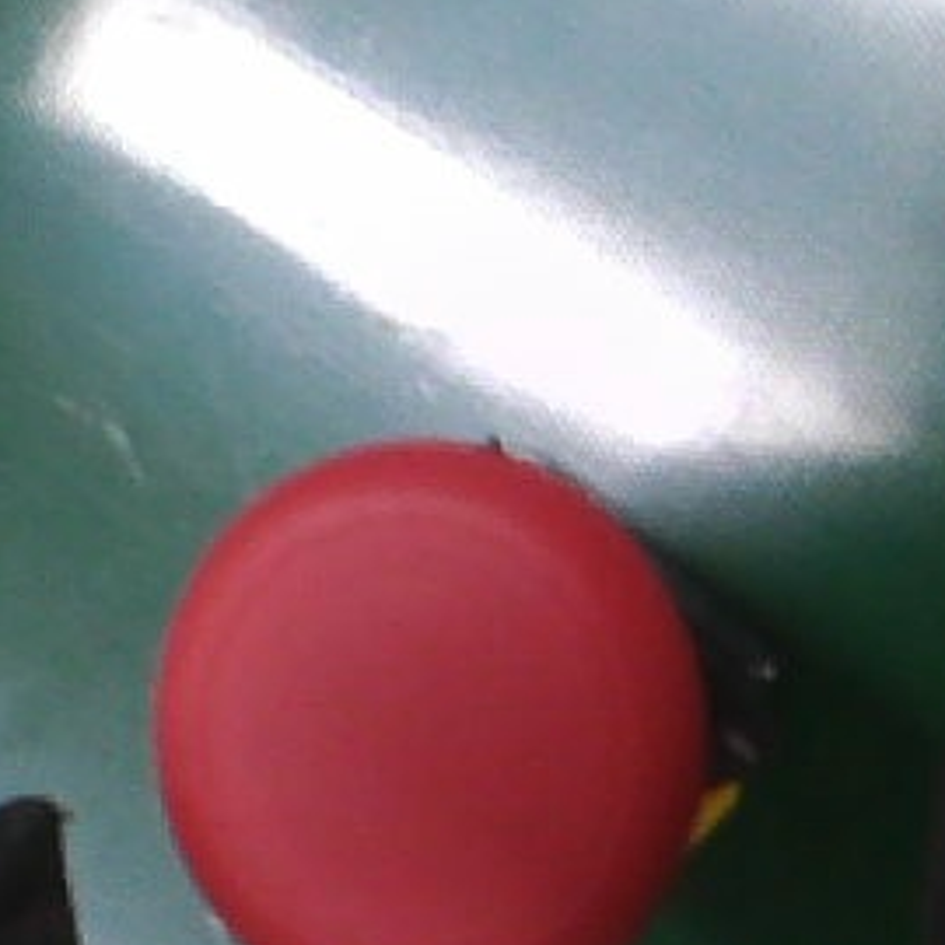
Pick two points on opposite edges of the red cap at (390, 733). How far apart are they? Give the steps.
Physical span ≈ 3.9 cm
Edge pixels: (159, 733), (705, 733)
Span in pixels = 705 - 159 = 546 px
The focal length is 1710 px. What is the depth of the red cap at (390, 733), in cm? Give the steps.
Depth = focal length * physical span / span in pixels = 1710 * 3.9 / 546 = 12.2 cm
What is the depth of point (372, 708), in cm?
11.9
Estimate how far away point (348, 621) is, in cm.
11.9
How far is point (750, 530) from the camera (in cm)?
18.1
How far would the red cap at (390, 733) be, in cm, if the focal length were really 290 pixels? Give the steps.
Depth = focal length * physical span / span in pixels = 290 * 3.9 / 546 = 2.1 cm
